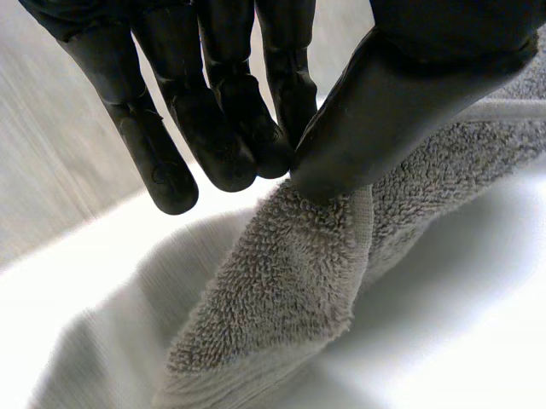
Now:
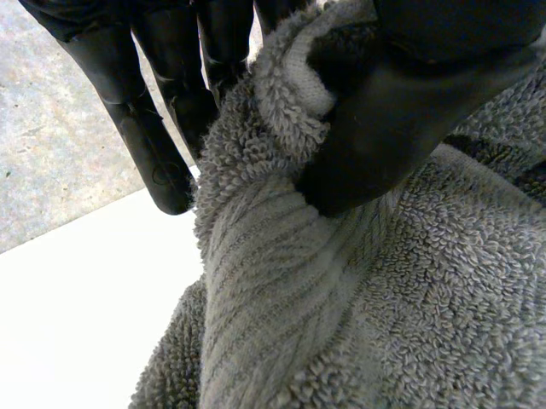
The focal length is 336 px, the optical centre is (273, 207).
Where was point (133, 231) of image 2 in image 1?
[57, 284]
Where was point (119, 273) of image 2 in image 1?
[42, 328]
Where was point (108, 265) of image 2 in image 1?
[33, 321]
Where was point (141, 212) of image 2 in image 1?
[65, 264]
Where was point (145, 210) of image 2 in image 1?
[69, 261]
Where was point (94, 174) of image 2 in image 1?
[17, 230]
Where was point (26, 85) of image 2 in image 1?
out of view
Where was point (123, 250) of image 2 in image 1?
[47, 305]
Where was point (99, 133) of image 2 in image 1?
[18, 192]
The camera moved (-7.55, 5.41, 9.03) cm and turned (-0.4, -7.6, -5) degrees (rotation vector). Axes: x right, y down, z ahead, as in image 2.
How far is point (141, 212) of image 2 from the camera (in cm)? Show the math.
Match in image 1: (65, 264)
Lens distortion: small
Corrected for the turn = (65, 264) rotated by (0.4, 7.6, 5) degrees = (119, 243)
Shift in y = 243 - 212 = 31 px
Pixels from centre = 243 - 207 = 36 px
Depth = (focal length × move down - pixels from centre × move ahead) / shift = (336 × 5.41 - 36 × 9.03) / 31 = (1817.76 - 325.08) / 31 = 1492.68 / 31 = 48.2 cm
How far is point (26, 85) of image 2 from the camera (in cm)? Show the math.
Match in image 1: out of view, so can't triangulate
Estimated depth ≈ 47.6 cm
